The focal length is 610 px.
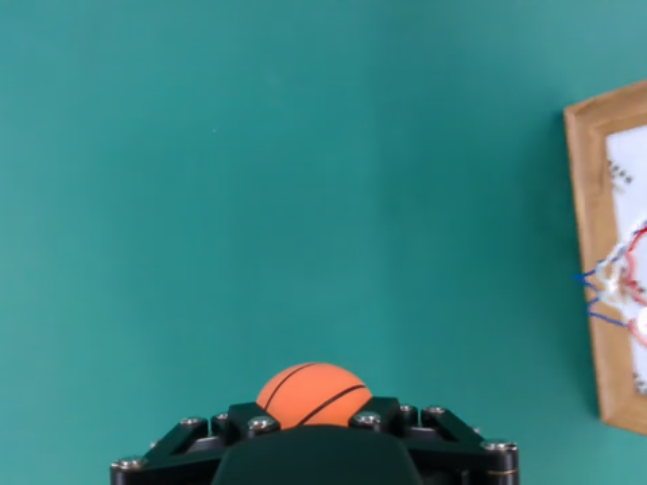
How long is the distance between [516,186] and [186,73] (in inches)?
11.36

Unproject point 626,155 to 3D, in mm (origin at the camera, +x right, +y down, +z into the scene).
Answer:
(228, -65, 462)

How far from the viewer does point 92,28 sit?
19.86 inches

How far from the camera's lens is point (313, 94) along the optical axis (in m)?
0.505

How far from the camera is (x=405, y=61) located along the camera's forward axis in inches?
19.88

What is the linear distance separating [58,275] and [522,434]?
0.410 m

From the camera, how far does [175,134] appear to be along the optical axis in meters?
0.506

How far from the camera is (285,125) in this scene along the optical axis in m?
0.506

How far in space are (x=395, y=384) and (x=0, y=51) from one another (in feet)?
1.405

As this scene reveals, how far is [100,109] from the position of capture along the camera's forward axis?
0.506m

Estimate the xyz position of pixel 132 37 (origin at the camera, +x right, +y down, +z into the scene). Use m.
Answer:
(-0.157, -0.169, 0.505)

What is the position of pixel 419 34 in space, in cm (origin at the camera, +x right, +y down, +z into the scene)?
(7.9, -17.1, 50.5)

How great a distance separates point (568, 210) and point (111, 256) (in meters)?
0.381

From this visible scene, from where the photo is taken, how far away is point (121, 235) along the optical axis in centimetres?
50.7

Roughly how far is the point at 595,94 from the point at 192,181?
340 millimetres

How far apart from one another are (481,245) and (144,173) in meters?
0.286

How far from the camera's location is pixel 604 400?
1.634 feet

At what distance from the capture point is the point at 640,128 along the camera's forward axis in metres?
0.447
